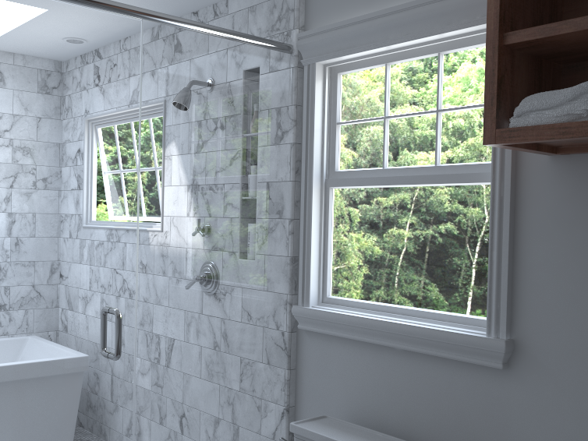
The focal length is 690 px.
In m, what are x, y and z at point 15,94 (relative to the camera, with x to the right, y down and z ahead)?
(-2.74, -1.24, 6.80)

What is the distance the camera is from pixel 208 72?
6.76 m

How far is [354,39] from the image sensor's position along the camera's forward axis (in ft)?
8.87

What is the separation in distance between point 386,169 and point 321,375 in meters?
0.89

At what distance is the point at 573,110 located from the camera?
1.71m

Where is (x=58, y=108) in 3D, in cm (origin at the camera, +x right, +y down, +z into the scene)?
(-239, -114, 703)

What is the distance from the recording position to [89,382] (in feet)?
18.8

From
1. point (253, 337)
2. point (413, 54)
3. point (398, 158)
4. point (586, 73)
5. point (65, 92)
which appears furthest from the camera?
point (398, 158)

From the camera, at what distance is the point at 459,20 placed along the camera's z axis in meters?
2.35

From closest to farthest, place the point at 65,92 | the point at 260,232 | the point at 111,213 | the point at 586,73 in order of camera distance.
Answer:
1. the point at 586,73
2. the point at 260,232
3. the point at 111,213
4. the point at 65,92

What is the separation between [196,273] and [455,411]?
364cm

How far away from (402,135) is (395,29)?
12877mm

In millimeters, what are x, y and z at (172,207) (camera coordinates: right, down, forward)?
(-1067, -113, 6070)

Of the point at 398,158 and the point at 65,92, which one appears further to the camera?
the point at 398,158

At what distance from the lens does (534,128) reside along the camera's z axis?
1.78 m

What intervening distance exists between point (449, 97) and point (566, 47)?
1359 cm

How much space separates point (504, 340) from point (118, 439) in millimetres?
4074

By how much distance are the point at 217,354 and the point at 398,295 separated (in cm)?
950

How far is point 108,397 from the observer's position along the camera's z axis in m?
5.57

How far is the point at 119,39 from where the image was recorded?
7.07 meters

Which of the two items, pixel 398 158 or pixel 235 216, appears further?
pixel 398 158

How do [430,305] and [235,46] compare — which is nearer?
[235,46]

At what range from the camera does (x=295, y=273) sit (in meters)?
2.97
